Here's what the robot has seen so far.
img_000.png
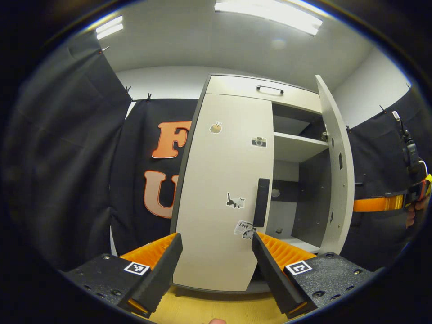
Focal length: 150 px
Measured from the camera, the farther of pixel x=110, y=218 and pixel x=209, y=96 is pixel x=110, y=218.
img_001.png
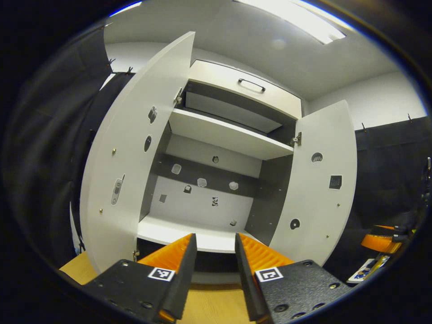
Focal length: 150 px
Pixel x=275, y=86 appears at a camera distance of 30 cm.
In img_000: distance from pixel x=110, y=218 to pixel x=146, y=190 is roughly 37 cm
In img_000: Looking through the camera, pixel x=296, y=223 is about 59 cm away.
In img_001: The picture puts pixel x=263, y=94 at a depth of 29 cm.
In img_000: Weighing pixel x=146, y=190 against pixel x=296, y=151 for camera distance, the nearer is pixel x=296, y=151.
